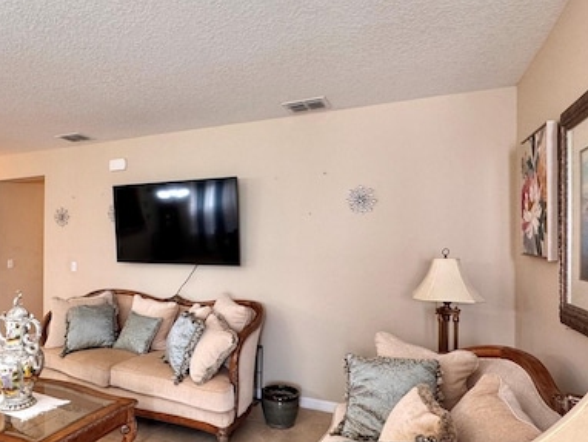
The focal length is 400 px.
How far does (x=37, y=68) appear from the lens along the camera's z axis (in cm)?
240

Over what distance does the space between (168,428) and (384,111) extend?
3.04 meters

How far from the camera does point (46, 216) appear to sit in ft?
14.4

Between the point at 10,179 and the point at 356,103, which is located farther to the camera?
the point at 10,179

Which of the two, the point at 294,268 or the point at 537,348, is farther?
the point at 294,268

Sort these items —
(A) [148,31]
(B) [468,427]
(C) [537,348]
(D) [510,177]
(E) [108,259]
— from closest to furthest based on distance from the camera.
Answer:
(B) [468,427] < (A) [148,31] < (C) [537,348] < (D) [510,177] < (E) [108,259]

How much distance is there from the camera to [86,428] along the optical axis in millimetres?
1794

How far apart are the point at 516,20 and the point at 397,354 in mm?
1819

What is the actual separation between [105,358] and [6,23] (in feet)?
7.79

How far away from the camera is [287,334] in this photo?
352 centimetres

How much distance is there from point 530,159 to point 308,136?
162 cm

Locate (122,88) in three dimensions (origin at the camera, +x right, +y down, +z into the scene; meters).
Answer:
(-1.28, -0.97, 2.81)

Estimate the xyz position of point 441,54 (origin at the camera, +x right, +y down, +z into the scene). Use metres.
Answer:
(0.83, -0.98, 2.63)

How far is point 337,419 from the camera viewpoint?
6.96 ft

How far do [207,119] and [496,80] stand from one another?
2.22 meters

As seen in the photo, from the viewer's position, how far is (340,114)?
3.51 metres

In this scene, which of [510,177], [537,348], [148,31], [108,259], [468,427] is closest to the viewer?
[468,427]

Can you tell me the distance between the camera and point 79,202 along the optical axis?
4.25m

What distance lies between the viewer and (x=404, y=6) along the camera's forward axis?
209cm

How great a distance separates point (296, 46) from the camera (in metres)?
2.40

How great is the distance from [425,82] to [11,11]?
2579mm

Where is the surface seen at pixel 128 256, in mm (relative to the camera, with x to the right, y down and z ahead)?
(-1741, 371, 3881)

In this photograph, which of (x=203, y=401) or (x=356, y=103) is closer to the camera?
(x=203, y=401)
